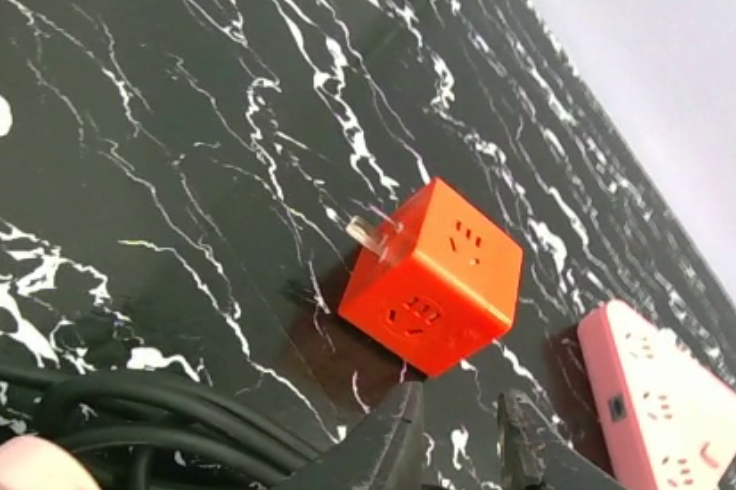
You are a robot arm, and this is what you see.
**my fingertips and the red cube at (435, 278): how far apart?
A. 0.154 m B. 0.107 m**
A.

**How far must the arm move sideways so the gripper is aligned with the pink triangular block at (665, 412)?
A. left 0.122 m B. right 0.122 m**
B.

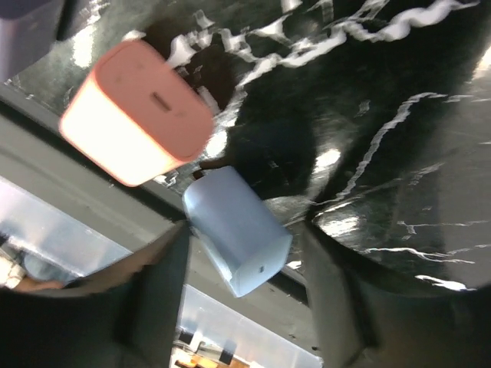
**my fingertips and the blue plug at (238, 241): how far apart?
A. 0.023 m B. 0.044 m**
A.

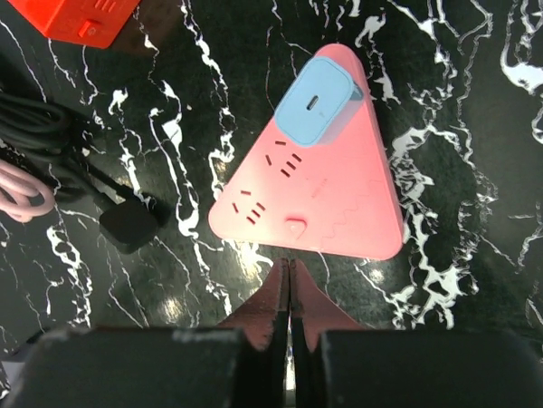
**my fingertips and the triangular block at (317, 200): how far apart?
A. 0.089 m B. 0.033 m C. 0.054 m**
A.

